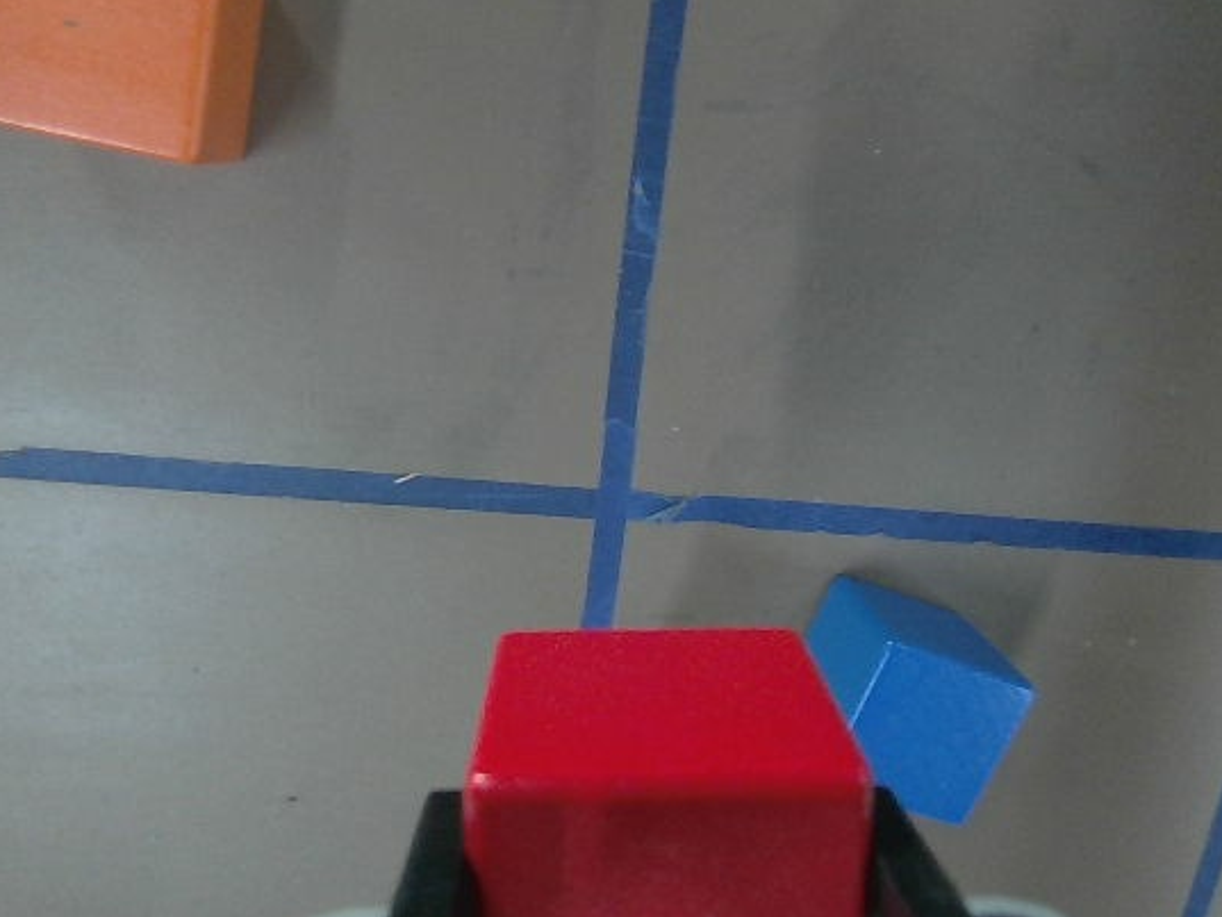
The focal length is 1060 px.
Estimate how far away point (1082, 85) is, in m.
0.304
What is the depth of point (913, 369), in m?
0.323
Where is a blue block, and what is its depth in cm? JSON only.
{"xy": [934, 704], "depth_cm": 29.7}
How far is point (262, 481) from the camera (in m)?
0.317
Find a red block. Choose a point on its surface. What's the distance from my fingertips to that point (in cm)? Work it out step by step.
Where the fingertips would meet: pixel (655, 845), depth: about 16.0 cm
Red block: pixel (667, 806), depth: about 12.8 cm
Forward = object depth - fingertip depth = 12.8 - 16.0 = -3.2 cm
Right of the fingertips: about -0.1 cm
Down from the fingertips: about -1.6 cm
Straight-line distance = sqrt(forward^2 + right^2 + down^2) = sqrt((-3.2)^2 + (-0.1)^2 + (-1.6)^2) = 3.6 cm
